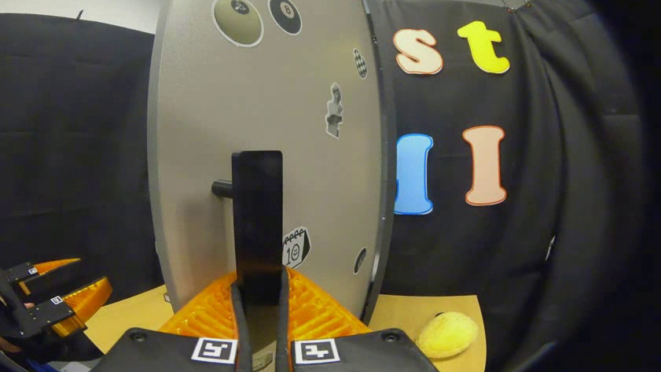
<question>Estimate the distance that separates the spot at pixel (415, 309) and the handle at (257, 222).</question>
<answer>81 cm</answer>
<question>Is the separation between the spot at pixel (173, 217) and the camera under 20 cm? True or false?</question>
<answer>True</answer>
<question>Quick one: depth of the spot at pixel (415, 309)?</question>
<answer>71 cm</answer>
